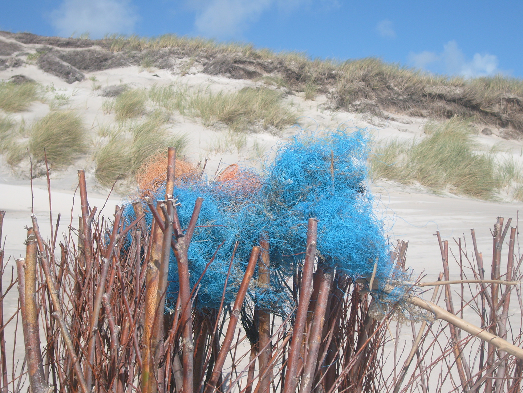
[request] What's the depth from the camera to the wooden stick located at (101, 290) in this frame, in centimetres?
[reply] 102.8 cm
